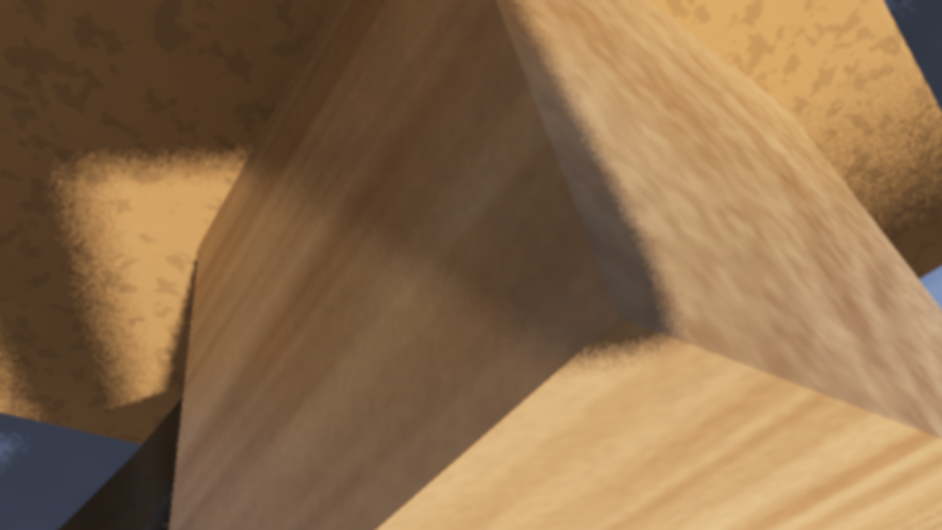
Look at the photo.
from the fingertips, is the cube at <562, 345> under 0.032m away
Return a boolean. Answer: false
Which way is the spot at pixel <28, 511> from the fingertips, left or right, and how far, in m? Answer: left: 0.148m
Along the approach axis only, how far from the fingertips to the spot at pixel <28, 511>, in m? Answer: 0.066m
